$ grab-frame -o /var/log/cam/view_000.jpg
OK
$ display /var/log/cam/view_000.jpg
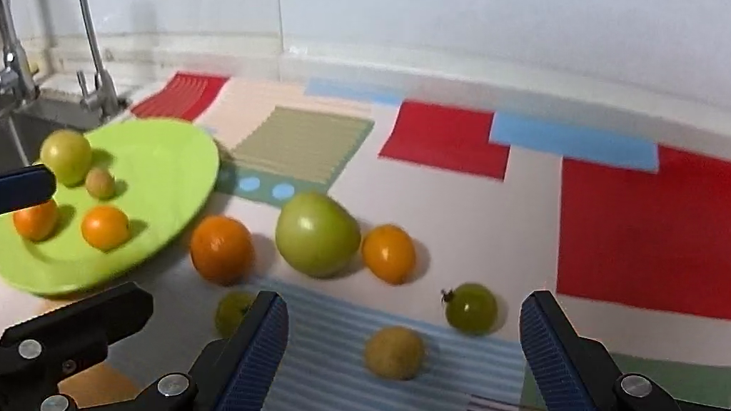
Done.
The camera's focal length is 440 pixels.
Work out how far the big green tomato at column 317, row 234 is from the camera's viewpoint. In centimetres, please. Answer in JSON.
{"result_cm": 23.8}

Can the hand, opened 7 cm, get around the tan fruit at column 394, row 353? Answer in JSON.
{"result": true}

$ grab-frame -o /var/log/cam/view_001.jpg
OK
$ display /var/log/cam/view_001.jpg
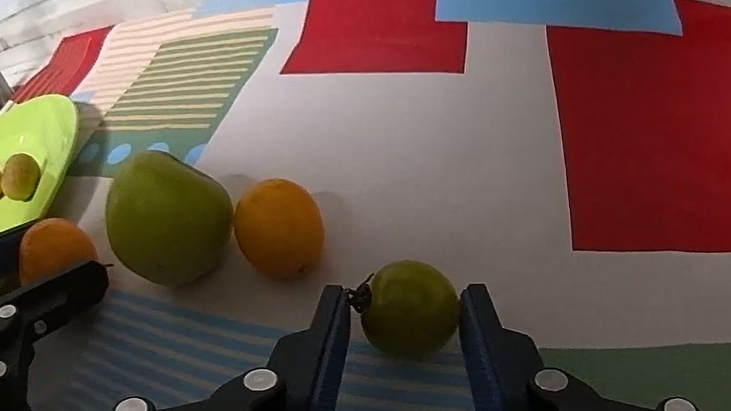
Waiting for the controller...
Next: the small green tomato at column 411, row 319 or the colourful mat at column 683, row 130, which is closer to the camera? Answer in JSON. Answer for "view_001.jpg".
{"result": "small green tomato"}

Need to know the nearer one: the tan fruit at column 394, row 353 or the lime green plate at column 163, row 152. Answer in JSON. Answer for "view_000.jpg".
{"result": "tan fruit"}

